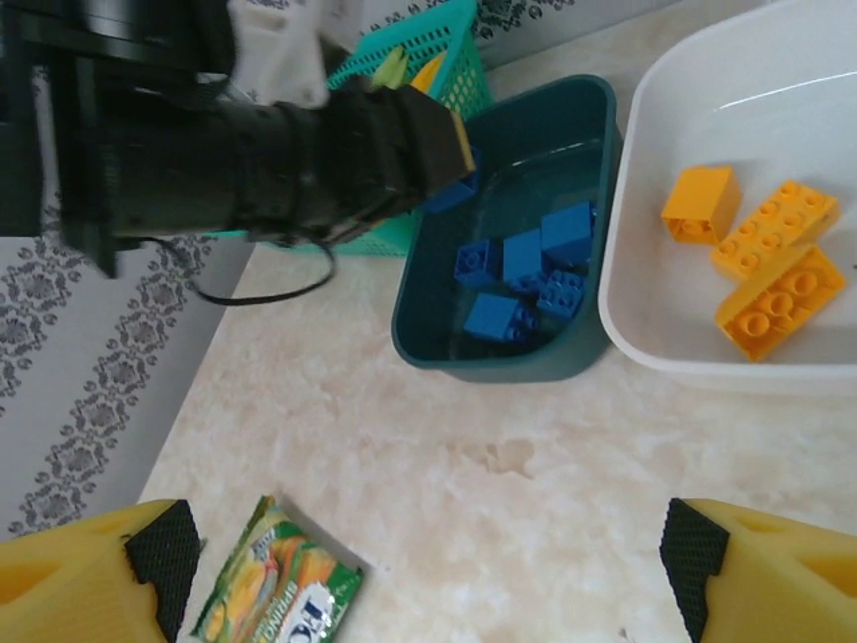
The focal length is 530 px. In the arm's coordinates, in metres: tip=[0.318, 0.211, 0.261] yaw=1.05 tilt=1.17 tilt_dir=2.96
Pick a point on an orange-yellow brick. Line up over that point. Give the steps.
Orange-yellow brick: pixel (796, 215)
Where the gripper would land: (736, 625)
Offset right in the image ≈ 0.098 m
Offset up in the image ≈ 0.197 m
Image right, in the arm's axes = (cos(yaw), sin(yaw)) = (cos(1.05), sin(1.05)) = (0.498, 0.867)
Image up, in the arm's axes = (-sin(yaw), cos(yaw)) = (-0.867, 0.498)
Move = offset right × image right + offset up × image up = 0.098 × (0.498, 0.867) + 0.197 × (-0.867, 0.498) = (-0.122, 0.183) m
Goal = tip + move = (0.318, 0.211) + (-0.122, 0.183) = (0.196, 0.394) m
Distance to move = √((-0.122)² + 0.183²) = 0.220 m
Lined up to begin with (within 0.02 m)? 0.220 ≥ 0.02, so no
